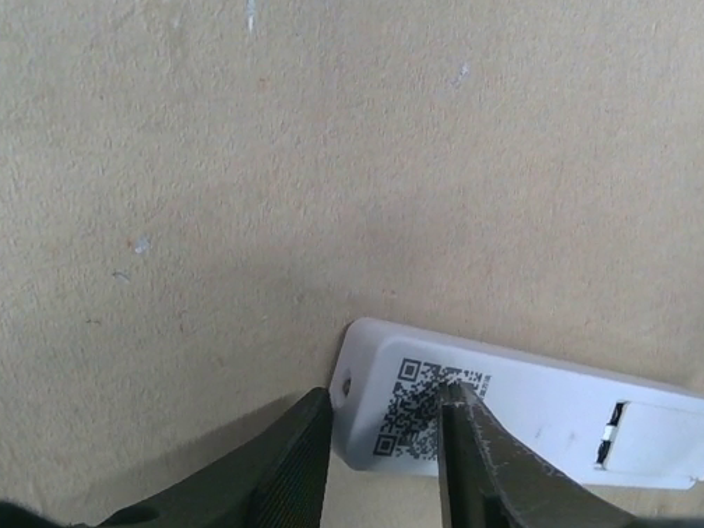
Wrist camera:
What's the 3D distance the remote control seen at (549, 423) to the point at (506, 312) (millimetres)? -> 36
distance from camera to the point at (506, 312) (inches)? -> 7.1
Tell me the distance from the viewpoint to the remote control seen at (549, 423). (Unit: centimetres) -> 16.8
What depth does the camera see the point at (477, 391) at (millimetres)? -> 155
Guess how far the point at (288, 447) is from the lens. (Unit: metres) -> 0.100
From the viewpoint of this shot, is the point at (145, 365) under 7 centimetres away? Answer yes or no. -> No
